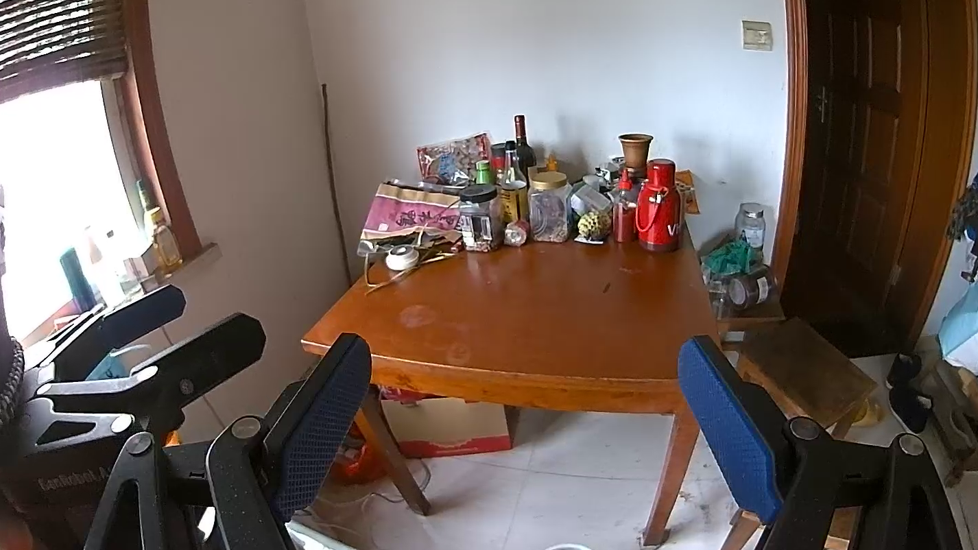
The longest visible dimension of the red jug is 20.4 centimetres.
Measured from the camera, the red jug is 86.8 centimetres away.
